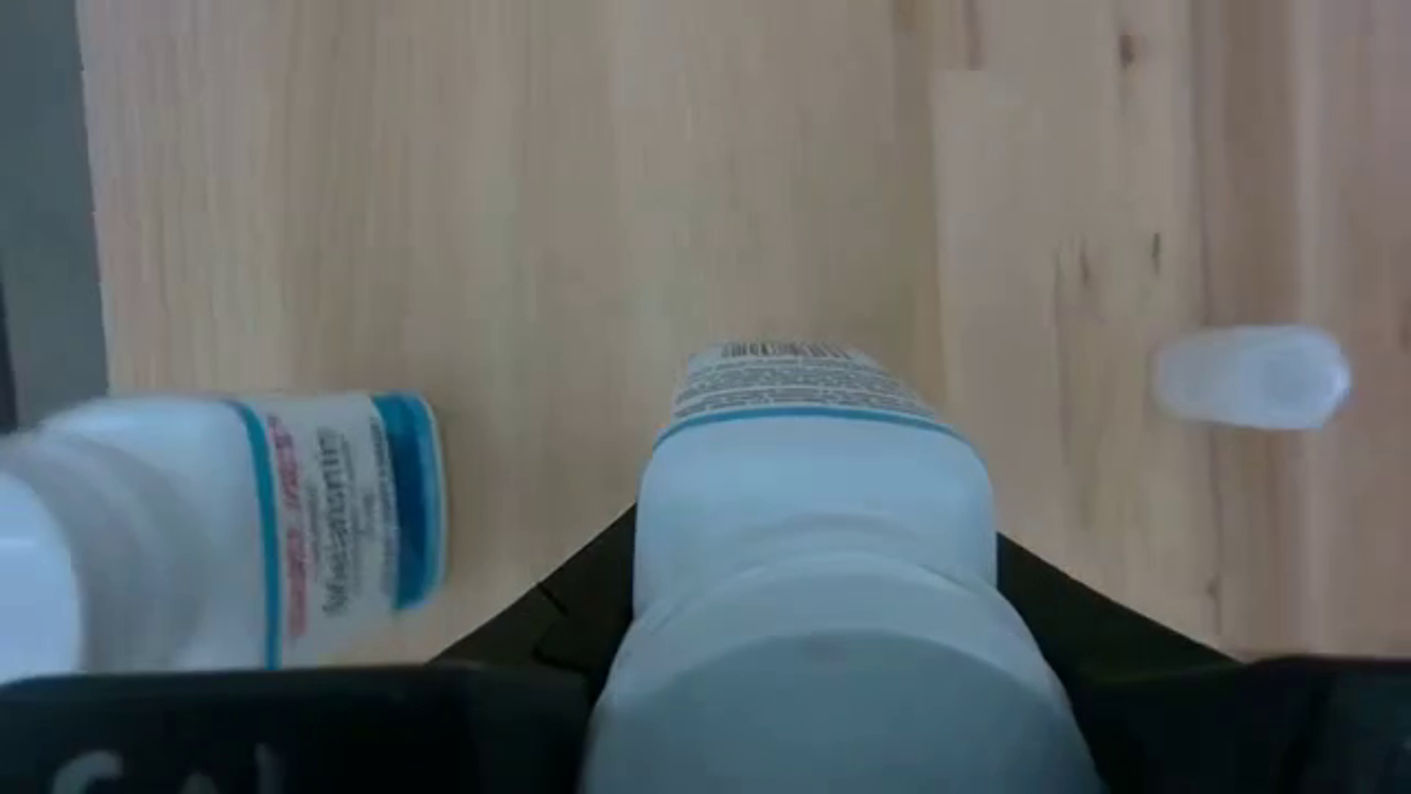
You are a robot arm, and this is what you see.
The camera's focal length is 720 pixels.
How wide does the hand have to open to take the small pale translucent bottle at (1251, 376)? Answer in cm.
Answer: 3.1 centimeters or so.
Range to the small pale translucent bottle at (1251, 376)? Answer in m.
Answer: Approximately 0.216 meters.
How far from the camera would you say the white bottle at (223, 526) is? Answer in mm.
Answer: That's 102 millimeters.
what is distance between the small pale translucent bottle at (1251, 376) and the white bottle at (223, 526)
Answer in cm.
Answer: I'd say 26.2 centimeters.
